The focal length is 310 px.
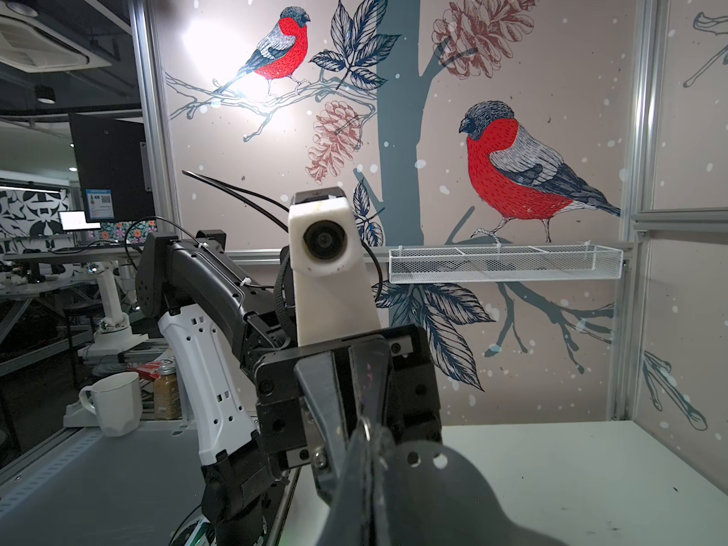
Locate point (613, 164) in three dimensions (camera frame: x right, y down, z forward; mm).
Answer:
(547, -224, 654)

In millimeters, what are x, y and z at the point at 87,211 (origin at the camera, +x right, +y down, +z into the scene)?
(-663, -139, 753)

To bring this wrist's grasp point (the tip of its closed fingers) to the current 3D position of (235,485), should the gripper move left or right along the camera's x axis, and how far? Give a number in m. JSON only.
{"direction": "left", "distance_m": 0.162}

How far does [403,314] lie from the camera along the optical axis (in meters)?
0.73

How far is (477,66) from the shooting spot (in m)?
0.64

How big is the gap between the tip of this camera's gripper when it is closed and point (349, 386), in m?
0.07

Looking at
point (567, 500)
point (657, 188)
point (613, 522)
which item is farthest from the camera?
point (657, 188)

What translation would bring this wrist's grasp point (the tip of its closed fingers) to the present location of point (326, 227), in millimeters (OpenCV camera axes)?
(-20, -71, 62)

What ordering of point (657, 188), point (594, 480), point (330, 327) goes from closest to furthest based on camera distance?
point (330, 327) < point (594, 480) < point (657, 188)

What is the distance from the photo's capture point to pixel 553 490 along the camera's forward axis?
1.665 feet

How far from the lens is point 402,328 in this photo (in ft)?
0.62

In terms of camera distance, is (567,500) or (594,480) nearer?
(567,500)

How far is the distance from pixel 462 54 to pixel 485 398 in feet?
2.41

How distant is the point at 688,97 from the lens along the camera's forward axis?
549 millimetres

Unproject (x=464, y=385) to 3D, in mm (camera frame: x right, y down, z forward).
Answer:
(245, 256, 744)

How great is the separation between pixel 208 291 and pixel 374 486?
0.34m

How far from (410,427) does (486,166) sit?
0.63m

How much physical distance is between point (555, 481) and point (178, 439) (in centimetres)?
74.5

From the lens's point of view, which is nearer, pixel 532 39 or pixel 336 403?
pixel 336 403

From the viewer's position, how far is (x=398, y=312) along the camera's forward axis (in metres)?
0.73

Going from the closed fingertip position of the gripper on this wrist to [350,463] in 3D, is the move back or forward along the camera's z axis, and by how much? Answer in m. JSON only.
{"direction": "back", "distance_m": 0.018}

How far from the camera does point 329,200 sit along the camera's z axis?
0.16 metres

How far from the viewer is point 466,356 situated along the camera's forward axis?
0.73 metres

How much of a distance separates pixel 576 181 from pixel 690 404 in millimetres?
459

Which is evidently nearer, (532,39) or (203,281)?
(203,281)

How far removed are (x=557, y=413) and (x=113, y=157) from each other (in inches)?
48.09

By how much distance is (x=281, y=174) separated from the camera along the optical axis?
0.70 m
